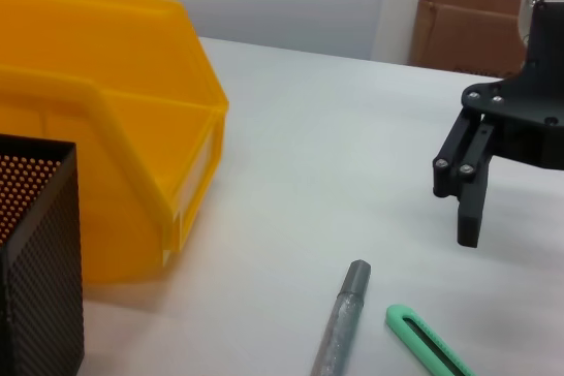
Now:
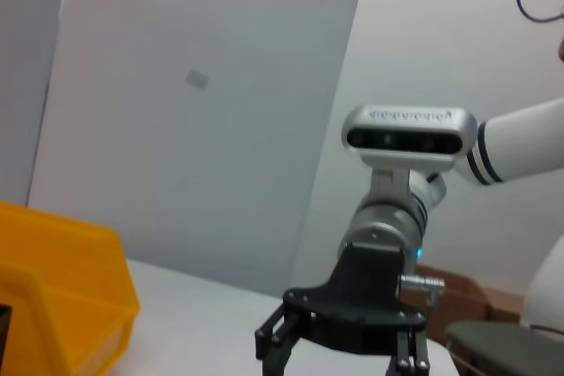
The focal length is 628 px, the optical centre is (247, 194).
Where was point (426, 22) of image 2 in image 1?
out of view
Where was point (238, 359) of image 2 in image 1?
[347, 146]
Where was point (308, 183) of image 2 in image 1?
out of view
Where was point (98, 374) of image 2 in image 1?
[197, 197]
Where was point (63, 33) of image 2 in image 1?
out of view
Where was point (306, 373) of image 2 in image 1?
[432, 152]
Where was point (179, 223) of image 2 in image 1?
out of view
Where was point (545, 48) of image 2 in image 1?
out of view
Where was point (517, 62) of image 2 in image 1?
out of view
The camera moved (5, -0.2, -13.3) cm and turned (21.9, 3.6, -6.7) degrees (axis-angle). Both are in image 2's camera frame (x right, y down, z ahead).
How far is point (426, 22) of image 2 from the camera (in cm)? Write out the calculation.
Match in image 1: out of view, so can't triangulate
Estimated depth ≈ 260.5 cm
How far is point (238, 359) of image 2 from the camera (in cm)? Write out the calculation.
Match in image 1: (347, 146)
Lens distortion: small
With the camera's turn undone = (347, 146) rotated by (-21.9, -3.6, 6.7) degrees = (301, 402)
Shift in x = 301 - 238 = 63 px
Pixels from centre = 301 - 247 = 54 px
Depth = (focal length · move right - pixels from centre · move ahead) / shift = (628 · 5 - 54 · (-13.3)) / 63 = (3140 - (-718.2)) / 63 = 3858.2 / 63 = 61.2 cm
